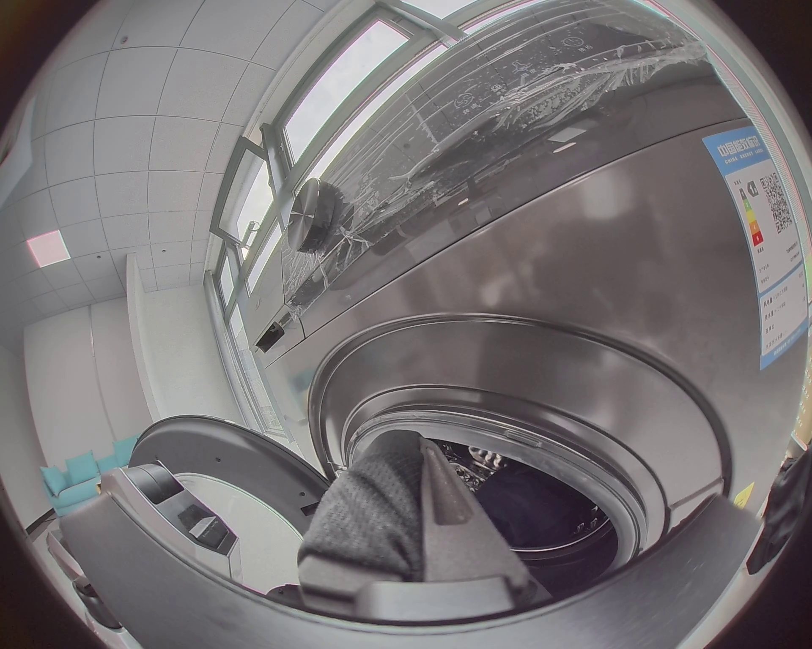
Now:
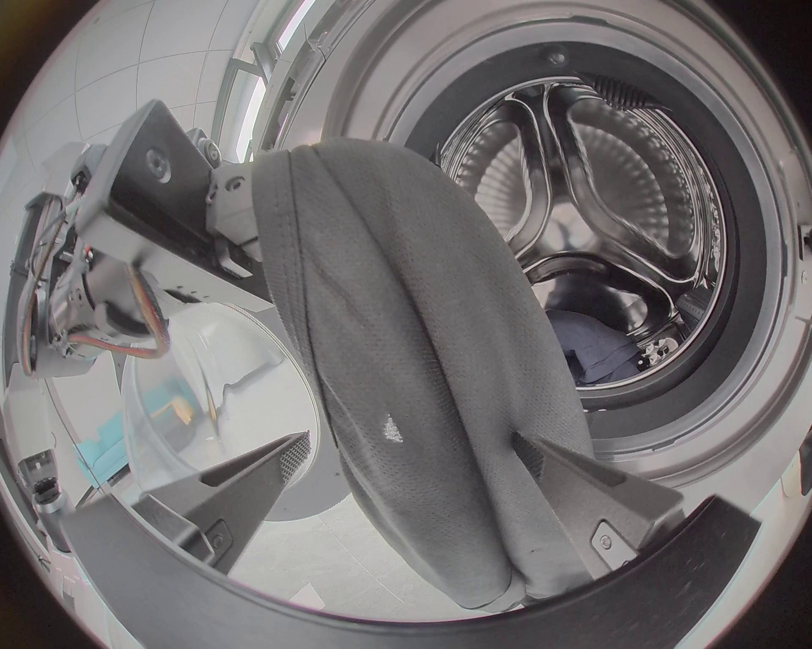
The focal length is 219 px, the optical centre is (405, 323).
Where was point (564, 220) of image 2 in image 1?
hidden
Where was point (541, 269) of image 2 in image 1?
hidden
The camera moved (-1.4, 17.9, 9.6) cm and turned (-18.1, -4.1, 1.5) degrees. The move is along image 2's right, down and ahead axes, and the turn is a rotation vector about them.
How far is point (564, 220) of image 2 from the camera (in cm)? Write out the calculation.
In image 1: hidden, so can't triangulate
Estimated depth ≈ 29.0 cm
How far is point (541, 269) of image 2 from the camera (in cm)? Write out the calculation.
In image 1: hidden, so can't triangulate
Estimated depth ≈ 35.9 cm
